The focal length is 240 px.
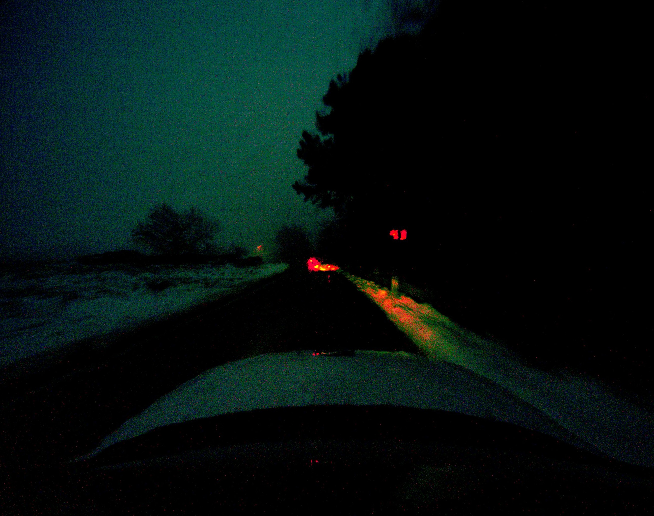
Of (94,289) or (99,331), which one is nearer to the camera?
(99,331)

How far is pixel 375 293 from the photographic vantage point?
9.63 meters

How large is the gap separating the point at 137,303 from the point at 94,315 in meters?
1.39

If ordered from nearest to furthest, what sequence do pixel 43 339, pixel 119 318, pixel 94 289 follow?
pixel 43 339
pixel 119 318
pixel 94 289

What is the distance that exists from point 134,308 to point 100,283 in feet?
29.4

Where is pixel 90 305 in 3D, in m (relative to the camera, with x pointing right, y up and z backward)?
(-7.40, -1.50, -7.52)

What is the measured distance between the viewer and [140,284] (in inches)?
496

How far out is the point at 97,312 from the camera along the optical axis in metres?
6.60

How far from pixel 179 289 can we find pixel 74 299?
3086 mm

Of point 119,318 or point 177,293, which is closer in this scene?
point 119,318

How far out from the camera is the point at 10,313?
21.0 feet

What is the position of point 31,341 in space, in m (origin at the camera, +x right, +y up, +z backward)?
(-5.55, -1.54, -4.52)

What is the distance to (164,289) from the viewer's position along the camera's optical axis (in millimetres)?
10153

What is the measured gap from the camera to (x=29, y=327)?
519cm

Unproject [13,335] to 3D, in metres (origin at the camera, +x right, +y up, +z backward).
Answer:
(-6.16, -1.50, -4.74)

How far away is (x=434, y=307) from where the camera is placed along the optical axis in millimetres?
6627

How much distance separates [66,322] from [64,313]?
1431 mm

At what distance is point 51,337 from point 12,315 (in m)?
3.28

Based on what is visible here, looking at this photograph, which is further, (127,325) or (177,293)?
(177,293)

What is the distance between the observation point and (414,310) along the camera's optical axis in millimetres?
6661

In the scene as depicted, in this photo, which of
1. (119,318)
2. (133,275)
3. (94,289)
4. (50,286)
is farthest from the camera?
(133,275)

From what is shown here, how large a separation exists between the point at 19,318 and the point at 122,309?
196 centimetres

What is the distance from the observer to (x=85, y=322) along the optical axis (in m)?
5.66
